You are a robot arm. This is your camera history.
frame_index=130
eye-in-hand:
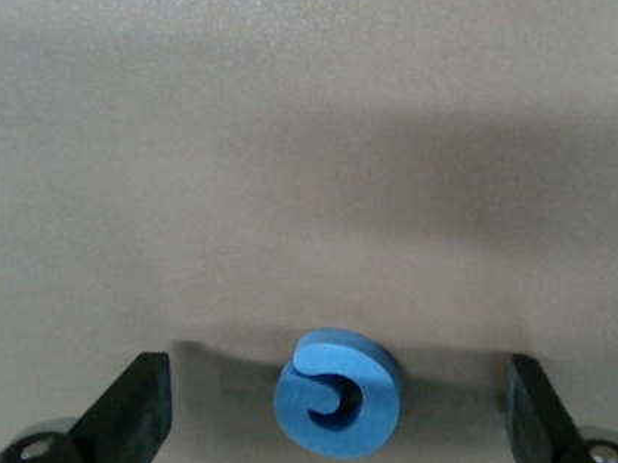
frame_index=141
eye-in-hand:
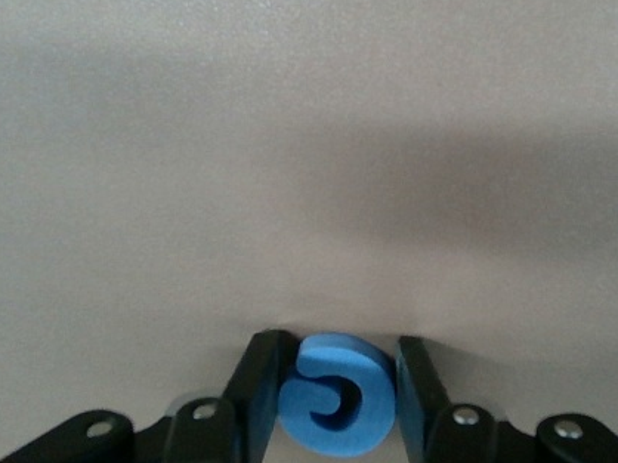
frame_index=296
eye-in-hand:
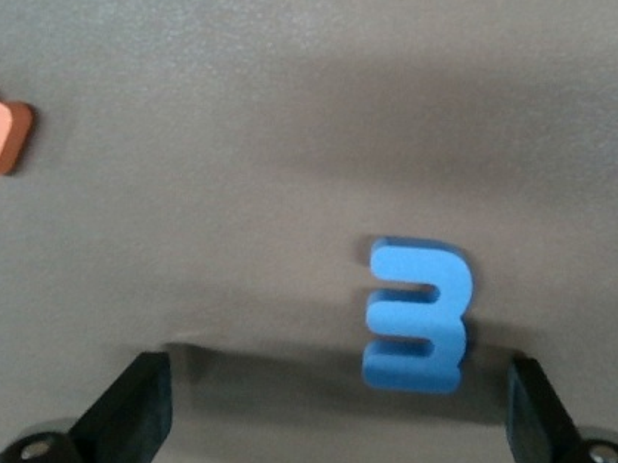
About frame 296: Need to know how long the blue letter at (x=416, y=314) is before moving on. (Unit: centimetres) Maybe 3.7 cm.
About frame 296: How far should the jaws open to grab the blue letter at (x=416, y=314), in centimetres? That'd be about 2.4 cm.
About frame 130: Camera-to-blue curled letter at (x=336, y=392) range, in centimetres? It's 14.6 cm away.
